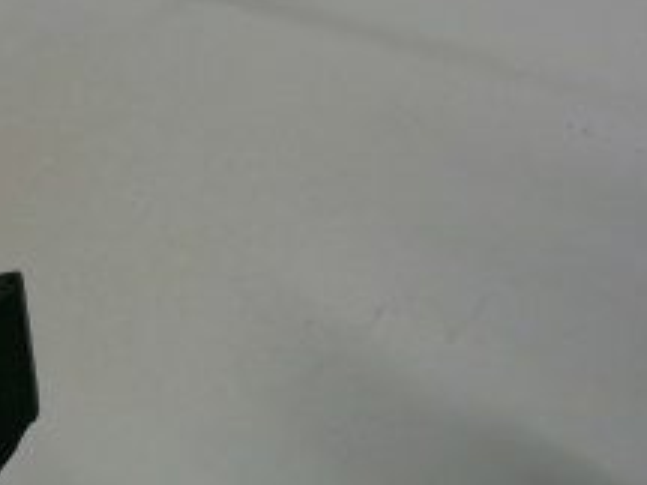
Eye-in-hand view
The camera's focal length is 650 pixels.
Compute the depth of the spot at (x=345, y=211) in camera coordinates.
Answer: 7.3 in.
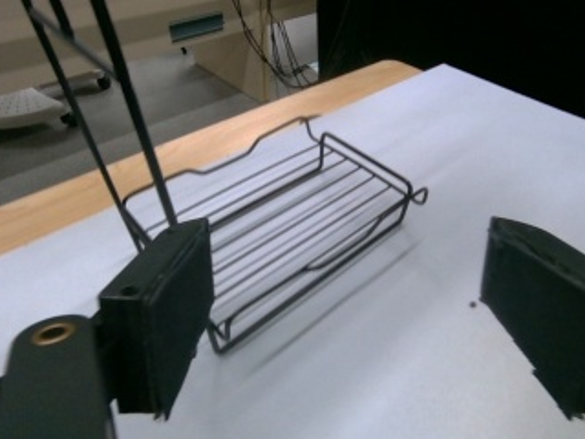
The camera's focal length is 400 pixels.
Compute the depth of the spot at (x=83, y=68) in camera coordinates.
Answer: 49.2 in.
